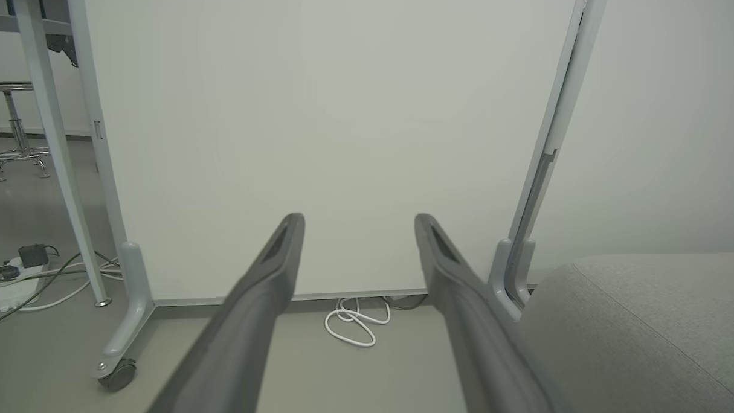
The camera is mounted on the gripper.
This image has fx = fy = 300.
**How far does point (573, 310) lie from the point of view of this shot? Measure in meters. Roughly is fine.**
I'd say 0.50 m.

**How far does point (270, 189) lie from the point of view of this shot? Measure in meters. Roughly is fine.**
I'd say 0.66 m.

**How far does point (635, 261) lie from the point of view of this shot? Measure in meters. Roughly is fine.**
I'd say 0.54 m.

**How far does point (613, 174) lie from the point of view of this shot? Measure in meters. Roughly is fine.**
I'd say 0.80 m.

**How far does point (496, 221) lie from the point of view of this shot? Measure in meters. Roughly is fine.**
I'd say 0.80 m.

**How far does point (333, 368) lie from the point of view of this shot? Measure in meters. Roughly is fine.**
I'd say 0.68 m.

